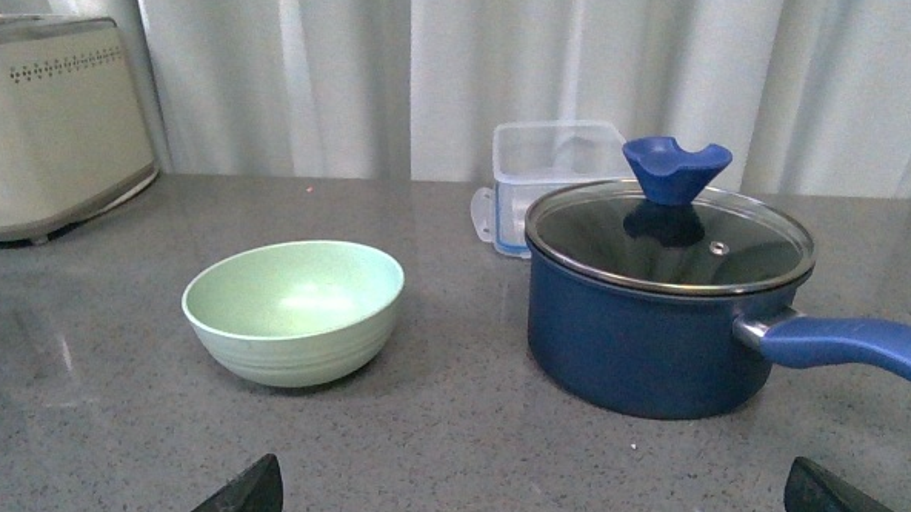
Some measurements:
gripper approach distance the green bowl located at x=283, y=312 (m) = 0.31
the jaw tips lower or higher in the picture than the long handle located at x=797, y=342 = lower
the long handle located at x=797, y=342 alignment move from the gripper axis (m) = right: 0.14 / down: 0.08
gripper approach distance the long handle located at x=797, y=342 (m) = 0.17
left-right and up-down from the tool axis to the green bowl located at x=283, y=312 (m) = left: 0.14 / down: 0.13
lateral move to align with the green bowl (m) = left: 0.14
